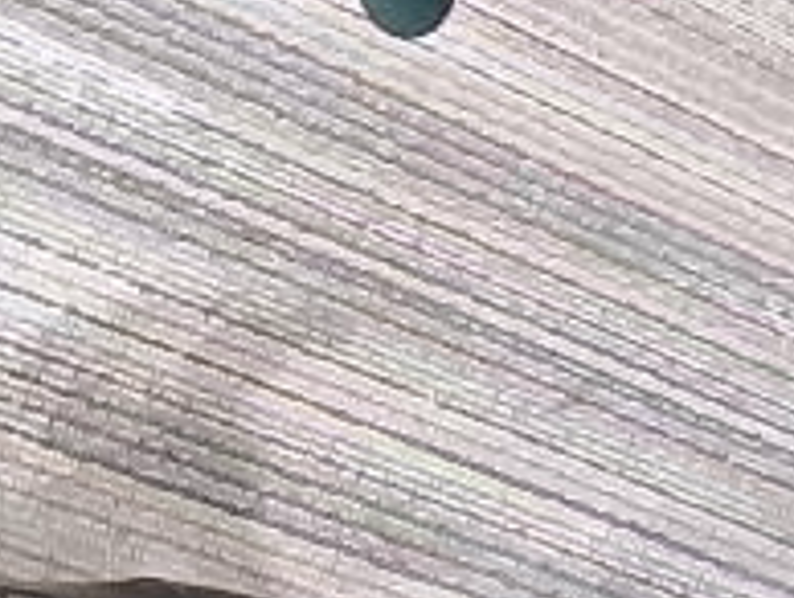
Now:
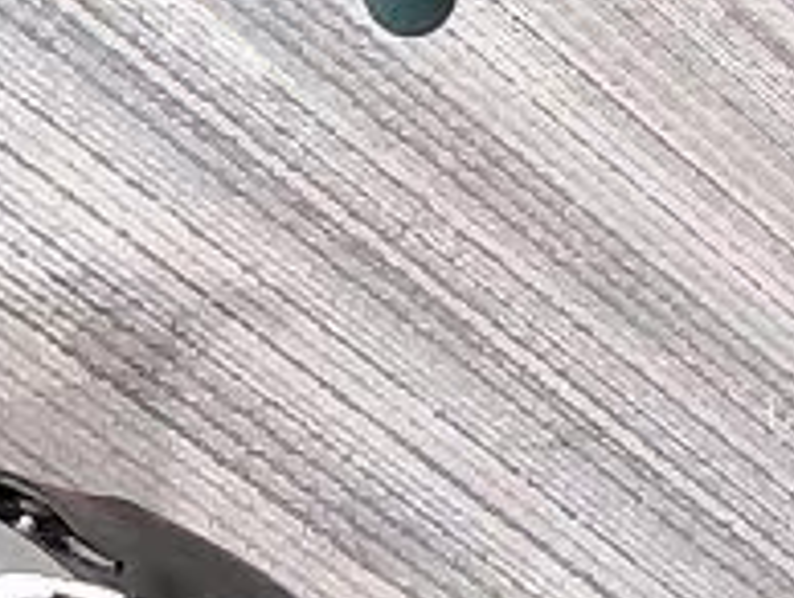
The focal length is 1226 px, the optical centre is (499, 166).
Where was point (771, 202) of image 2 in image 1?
[723, 102]
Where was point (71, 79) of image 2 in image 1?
out of view
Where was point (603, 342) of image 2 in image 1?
[590, 288]
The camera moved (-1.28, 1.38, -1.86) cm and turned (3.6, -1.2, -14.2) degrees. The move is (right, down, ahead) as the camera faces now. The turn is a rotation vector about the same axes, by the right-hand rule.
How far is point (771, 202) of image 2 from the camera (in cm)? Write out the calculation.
Same point in image 1: (723, 102)
Lens distortion: small
With the camera's turn undone = (723, 102) rotated by (-3.6, 1.2, 14.2) degrees = (749, 239)
Parallax in y = 239 - 202 = 37 px
Pixels from centre = 239 - 166 = 73 px
Depth = (focal length · move down - pixels from centre · move ahead) / parallax = (1226 · 1.38 - 73 · (-1.86)) / 37 = (1691.88 - (-135.78)) / 37 = 1827.66 / 37 = 49.4 cm
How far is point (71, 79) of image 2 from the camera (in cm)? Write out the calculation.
Same point in image 1: out of view, so can't triangulate
Depth ≈ 41.4 cm
